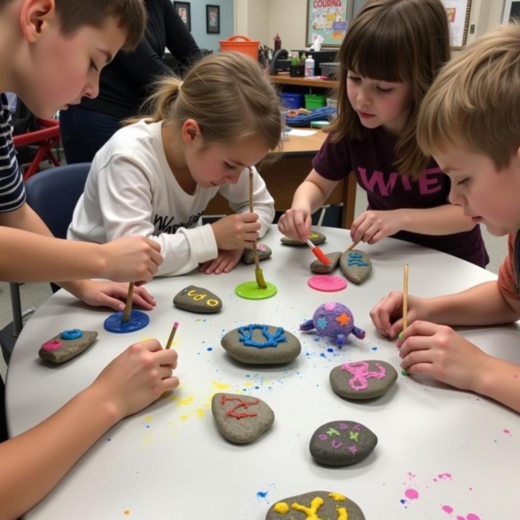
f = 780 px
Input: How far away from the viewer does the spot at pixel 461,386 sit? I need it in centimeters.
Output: 98.3 centimeters.
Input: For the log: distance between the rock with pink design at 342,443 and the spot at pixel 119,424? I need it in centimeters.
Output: 26.6 centimeters.
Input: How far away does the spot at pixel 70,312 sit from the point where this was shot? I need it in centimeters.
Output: 116.3 centimeters.
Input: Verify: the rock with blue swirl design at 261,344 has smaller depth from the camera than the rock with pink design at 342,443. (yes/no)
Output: No.
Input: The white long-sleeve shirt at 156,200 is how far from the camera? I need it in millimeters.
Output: 1404 millimeters.
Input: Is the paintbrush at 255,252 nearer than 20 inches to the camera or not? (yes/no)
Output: No.
